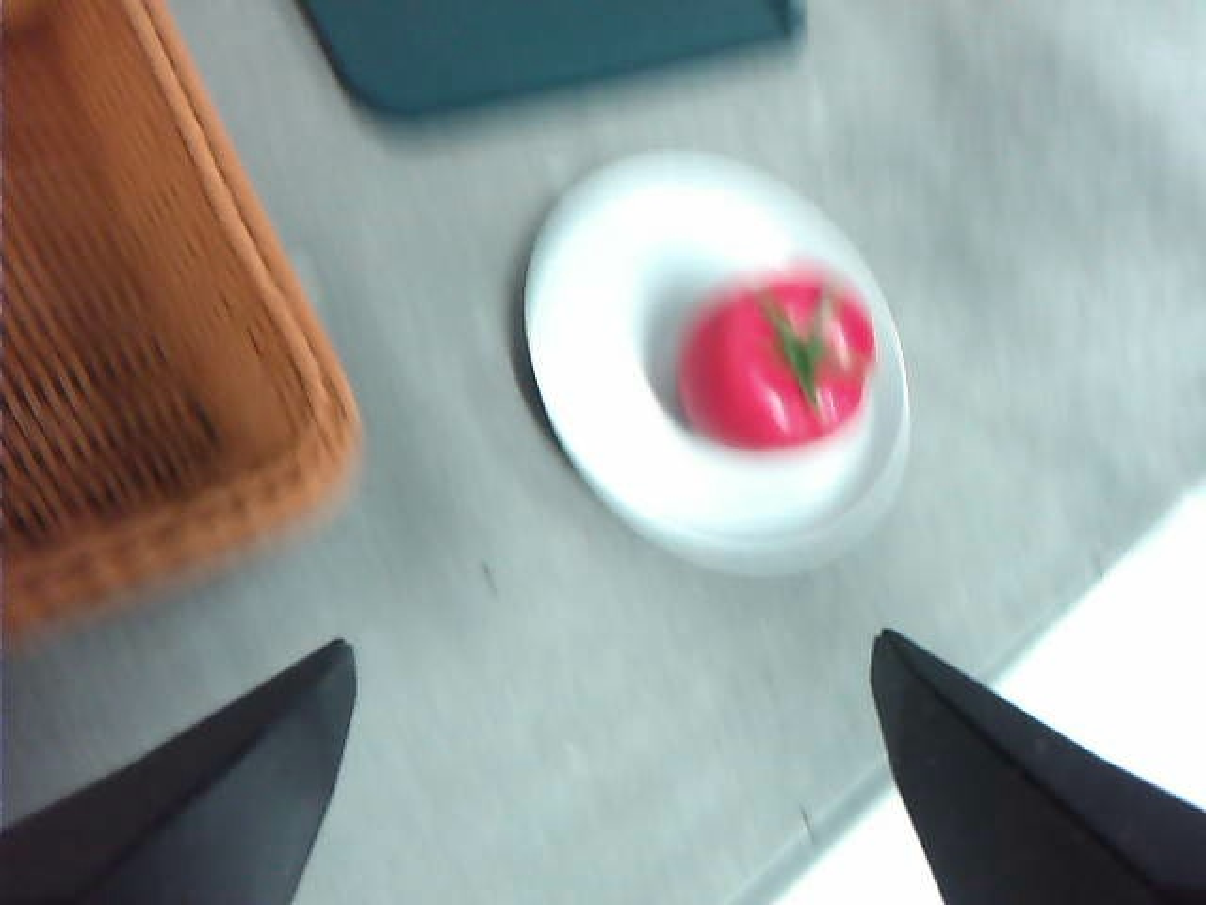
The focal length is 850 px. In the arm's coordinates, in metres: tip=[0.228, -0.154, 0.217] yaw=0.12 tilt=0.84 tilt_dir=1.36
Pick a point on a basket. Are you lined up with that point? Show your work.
Basket: pixel (178, 404)
Spot straight below the gripper: (424, 766)
Error right in the picture ≈ -0.094 m
Error up in the picture ≈ 0.111 m
Picture right, in the arm's axes = (cos(yaw), sin(yaw)) = (cos(0.12), sin(0.12)) = (0.993, 0.120)
Picture up, in the arm's axes = (-sin(yaw), cos(yaw)) = (-0.120, 0.993)
Move = error right * picture right + error up * picture up = -0.094 * (0.993, 0.120) + 0.111 * (-0.120, 0.993) = (-0.107, 0.099) m
Goal = tip + move = (0.228, -0.154) + (-0.107, 0.099) = (0.121, -0.055) m
Distance to move = sqrt((-0.107)^2 + 0.099^2) = 0.146 m
Lined up (within 0.02 m)? 0.146 >= 0.02, so no
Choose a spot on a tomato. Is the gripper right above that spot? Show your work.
Tomato: pixel (777, 359)
Spot straight below the gripper: (424, 766)
Error right in the picture ≈ 0.114 m
Error up in the picture ≈ 0.147 m
Picture right, in the arm's axes = (cos(yaw), sin(yaw)) = (cos(0.12), sin(0.12)) = (0.993, 0.120)
Picture up, in the arm's axes = (-sin(yaw), cos(yaw)) = (-0.120, 0.993)
Move = error right * picture right + error up * picture up = 0.114 * (0.993, 0.120) + 0.147 * (-0.120, 0.993) = (0.096, 0.160) m
Goal = tip + move = (0.228, -0.154) + (0.096, 0.160) = (0.324, 0.006) m
Distance to move = sqrt(0.096^2 + 0.160^2) = 0.187 m
Lined up (within 0.02 m)? 0.187 >= 0.02, so no
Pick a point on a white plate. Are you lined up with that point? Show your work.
White plate: pixel (660, 227)
Spot straight below the gripper: (424, 766)
Error right in the picture ≈ 0.085 m
Error up in the picture ≈ 0.234 m
Picture right, in the arm's axes = (cos(yaw), sin(yaw)) = (cos(0.12), sin(0.12)) = (0.993, 0.120)
Picture up, in the arm's axes = (-sin(yaw), cos(yaw)) = (-0.120, 0.993)
Move = error right * picture right + error up * picture up = 0.085 * (0.993, 0.120) + 0.234 * (-0.120, 0.993) = (0.056, 0.243) m
Goal = tip + move = (0.228, -0.154) + (0.056, 0.243) = (0.284, 0.089) m
Distance to move = sqrt(0.056^2 + 0.243^2) = 0.249 m
Lined up (within 0.02 m)? 0.249 >= 0.02, so no
